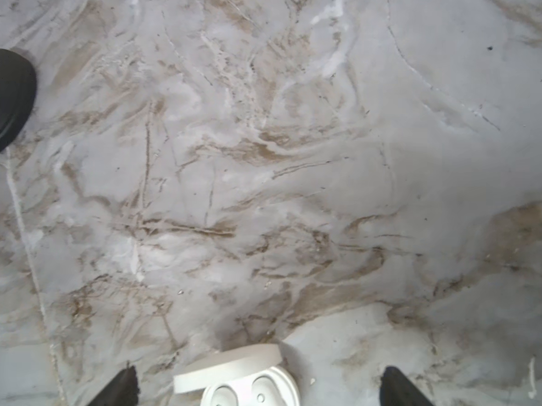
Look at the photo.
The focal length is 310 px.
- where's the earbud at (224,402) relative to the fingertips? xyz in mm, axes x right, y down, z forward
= (-18, 52, 79)
